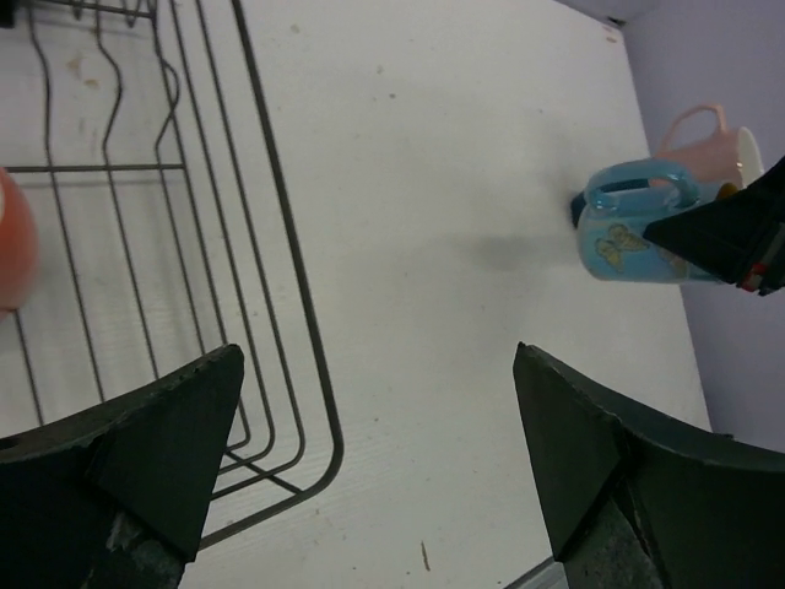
Input: Between the dish rack at 142,165 and the light blue cup at 615,248, which object is the closer one to the gripper's fingertips?
A. the dish rack
B. the light blue cup
Output: A
Input: Relative to the blue handle at 642,171, tell me if the dish rack at 142,165 is right or left in the image.
A. left
B. right
Output: A
Input: Which side of the frame must the orange-red cup at 17,226 be shifted toward so it is in line with the gripper?
A. right
B. left
Output: A
